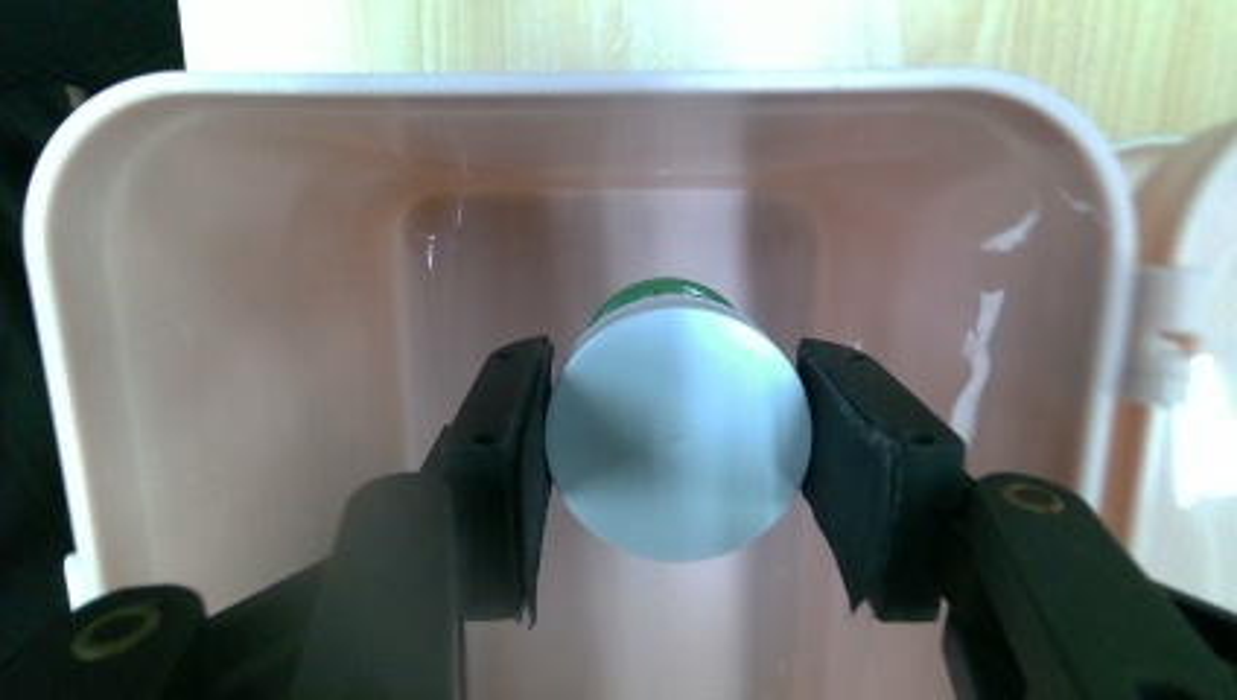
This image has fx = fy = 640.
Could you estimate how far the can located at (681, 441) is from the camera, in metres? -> 0.090 metres
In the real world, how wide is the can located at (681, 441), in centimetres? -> 3.8 centimetres
